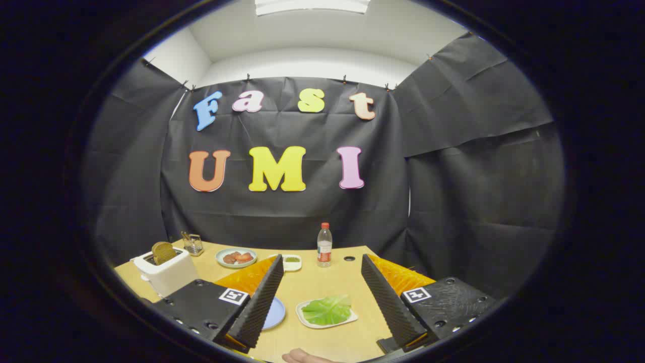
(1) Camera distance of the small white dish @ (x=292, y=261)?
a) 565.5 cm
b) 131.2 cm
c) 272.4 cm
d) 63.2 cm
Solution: d
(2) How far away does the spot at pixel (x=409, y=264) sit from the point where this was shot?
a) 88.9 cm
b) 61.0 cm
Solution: a
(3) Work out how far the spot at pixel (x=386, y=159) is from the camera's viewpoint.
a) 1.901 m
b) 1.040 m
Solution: b
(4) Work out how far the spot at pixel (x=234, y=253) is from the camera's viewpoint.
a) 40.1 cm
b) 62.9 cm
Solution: b
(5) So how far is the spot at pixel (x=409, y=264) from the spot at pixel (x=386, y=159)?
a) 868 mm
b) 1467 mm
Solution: a
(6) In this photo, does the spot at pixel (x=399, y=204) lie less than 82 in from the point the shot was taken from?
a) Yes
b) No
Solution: a
